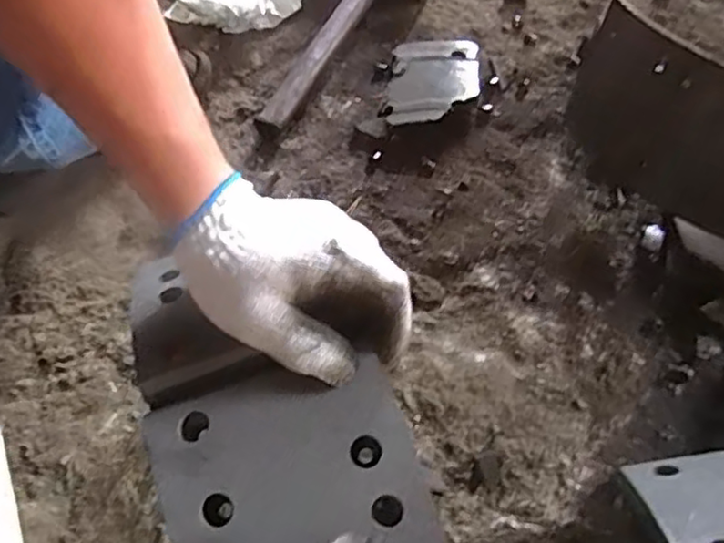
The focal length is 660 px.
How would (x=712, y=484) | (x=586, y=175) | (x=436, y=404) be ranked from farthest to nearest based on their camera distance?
1. (x=586, y=175)
2. (x=436, y=404)
3. (x=712, y=484)

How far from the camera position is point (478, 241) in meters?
0.615

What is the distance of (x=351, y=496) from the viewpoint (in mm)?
338

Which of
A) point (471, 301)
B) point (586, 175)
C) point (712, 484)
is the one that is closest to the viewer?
point (712, 484)

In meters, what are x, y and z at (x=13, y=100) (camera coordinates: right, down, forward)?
(-0.285, -0.140, 0.554)

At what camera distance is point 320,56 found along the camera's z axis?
72.9cm

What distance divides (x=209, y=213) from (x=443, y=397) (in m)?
0.267

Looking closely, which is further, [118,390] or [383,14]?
[383,14]

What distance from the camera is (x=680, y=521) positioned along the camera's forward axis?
1.183 feet

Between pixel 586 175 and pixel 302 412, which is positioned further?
pixel 586 175

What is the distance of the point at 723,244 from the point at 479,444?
0.914ft

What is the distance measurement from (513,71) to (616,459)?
0.425 metres

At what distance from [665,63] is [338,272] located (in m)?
0.372

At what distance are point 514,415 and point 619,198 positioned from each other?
250 millimetres

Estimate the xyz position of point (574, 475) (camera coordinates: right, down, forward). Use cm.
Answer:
(16.5, 15.7, 50.1)

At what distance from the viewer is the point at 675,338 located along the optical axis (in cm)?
55.8

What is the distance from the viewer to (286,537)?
0.334 m

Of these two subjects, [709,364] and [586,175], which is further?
[586,175]

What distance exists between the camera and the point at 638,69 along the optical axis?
570mm

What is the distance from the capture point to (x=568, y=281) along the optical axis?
589 mm

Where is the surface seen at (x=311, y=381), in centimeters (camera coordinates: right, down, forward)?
(-2.7, 5.9, 35.7)

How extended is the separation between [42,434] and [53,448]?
1.7 centimetres

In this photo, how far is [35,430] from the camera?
0.537 meters
